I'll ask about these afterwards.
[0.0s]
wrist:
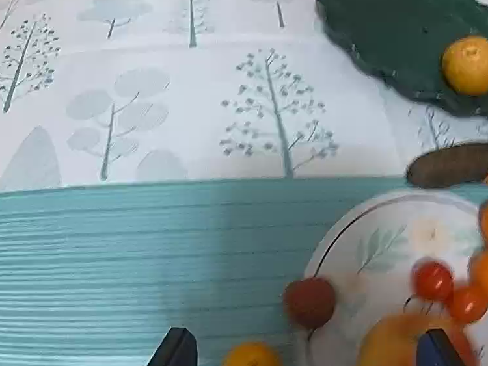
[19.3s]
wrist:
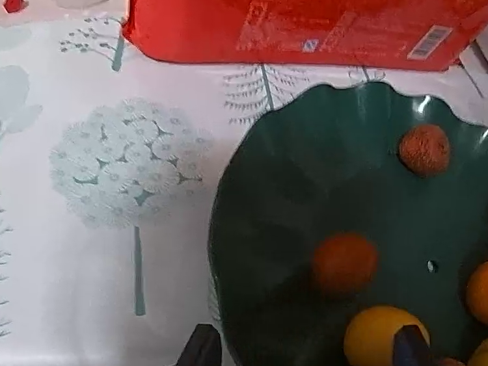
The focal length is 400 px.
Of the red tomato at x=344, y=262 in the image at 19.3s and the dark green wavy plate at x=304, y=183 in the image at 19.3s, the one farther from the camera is the dark green wavy plate.
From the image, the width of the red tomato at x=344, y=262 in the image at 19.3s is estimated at 3.0 cm.
